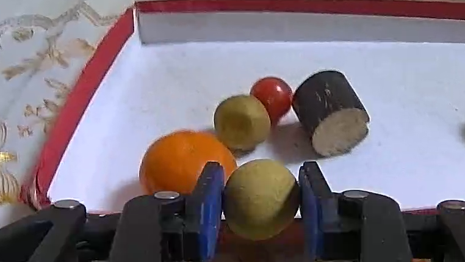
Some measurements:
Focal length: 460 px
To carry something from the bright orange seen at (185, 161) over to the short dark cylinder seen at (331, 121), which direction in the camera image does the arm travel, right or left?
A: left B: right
B: right
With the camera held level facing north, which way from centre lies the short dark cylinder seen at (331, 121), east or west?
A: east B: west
A: east
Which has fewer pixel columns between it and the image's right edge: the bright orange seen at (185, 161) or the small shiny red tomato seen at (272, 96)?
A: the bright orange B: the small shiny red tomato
B: the small shiny red tomato
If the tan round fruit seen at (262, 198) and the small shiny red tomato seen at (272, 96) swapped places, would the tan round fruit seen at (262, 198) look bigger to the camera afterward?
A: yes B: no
B: no
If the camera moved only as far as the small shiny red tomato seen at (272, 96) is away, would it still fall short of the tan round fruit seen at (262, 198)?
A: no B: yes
A: no
